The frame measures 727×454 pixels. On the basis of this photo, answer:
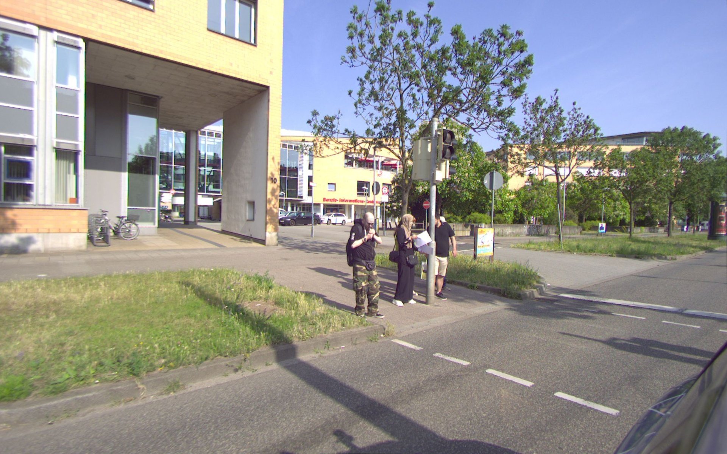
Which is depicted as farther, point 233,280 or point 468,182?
point 468,182

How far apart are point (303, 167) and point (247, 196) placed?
40.1m

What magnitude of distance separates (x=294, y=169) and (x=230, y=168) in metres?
37.8

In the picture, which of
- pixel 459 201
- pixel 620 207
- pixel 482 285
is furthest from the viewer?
pixel 620 207

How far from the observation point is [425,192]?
103ft

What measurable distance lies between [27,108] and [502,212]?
42.1 meters

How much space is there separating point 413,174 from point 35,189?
37.2 feet

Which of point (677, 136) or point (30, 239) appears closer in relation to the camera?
point (30, 239)

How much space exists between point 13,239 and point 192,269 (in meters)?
6.29

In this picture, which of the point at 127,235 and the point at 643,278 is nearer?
the point at 643,278

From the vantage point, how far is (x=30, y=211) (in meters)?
11.1

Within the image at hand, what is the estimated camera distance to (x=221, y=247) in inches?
574

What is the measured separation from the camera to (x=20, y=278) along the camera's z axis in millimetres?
7563

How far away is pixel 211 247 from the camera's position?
14377 mm

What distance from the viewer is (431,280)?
7.03 m

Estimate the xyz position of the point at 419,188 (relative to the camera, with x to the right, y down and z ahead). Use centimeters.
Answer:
(456, -245, 2830)

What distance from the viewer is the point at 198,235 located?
60.0ft

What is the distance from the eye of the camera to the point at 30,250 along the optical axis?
1107cm

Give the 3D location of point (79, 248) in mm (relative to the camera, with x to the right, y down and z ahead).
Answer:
(-8783, 785, 11840)

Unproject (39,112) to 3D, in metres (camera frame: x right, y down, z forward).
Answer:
(-9.53, -3.18, 11.23)

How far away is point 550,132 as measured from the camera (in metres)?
21.3

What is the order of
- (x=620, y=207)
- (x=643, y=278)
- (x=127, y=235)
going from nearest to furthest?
(x=643, y=278) < (x=127, y=235) < (x=620, y=207)

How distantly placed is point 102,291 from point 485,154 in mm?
28405
